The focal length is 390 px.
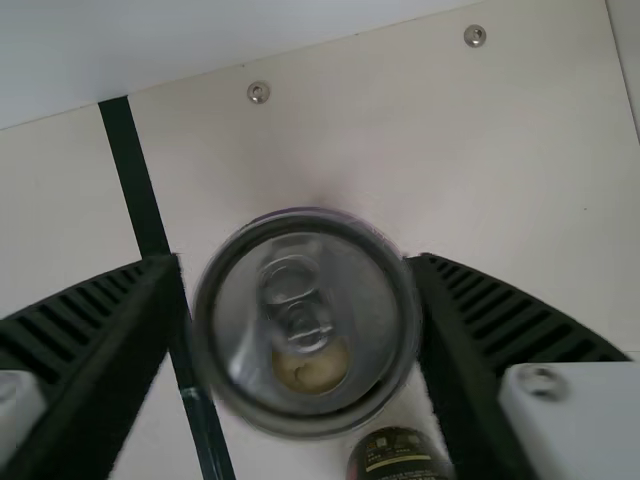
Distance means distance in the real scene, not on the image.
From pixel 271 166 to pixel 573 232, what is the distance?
0.632 ft

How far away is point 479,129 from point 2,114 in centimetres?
28.3

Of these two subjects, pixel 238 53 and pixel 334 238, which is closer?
pixel 334 238

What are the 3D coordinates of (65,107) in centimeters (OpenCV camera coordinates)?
(-15.5, -8.0, 23.6)

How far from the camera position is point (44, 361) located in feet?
0.228

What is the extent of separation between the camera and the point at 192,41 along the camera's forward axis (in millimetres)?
205

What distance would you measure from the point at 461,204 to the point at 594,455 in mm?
205

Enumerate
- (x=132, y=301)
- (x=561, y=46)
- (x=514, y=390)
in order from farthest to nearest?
(x=561, y=46), (x=132, y=301), (x=514, y=390)

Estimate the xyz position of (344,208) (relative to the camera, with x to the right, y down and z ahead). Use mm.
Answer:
(15, -19, 243)

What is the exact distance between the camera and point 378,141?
242mm

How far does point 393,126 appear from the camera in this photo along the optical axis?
242mm

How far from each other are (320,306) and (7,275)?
9.94 inches

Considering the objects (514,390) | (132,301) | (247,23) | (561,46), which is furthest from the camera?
(561,46)

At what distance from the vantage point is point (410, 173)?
0.243 meters

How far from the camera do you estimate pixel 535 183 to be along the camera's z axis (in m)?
0.243

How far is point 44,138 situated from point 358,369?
9.95 inches

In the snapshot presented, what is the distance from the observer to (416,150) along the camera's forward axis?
242 millimetres

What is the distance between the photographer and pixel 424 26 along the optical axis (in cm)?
24.1

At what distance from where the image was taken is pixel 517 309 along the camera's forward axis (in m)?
0.085

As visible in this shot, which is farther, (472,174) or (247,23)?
(472,174)

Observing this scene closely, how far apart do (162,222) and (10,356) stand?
18.1cm

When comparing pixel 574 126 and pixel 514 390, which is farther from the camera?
pixel 574 126

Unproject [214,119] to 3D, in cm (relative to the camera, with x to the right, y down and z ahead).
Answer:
(-6.6, -7.4, 24.2)
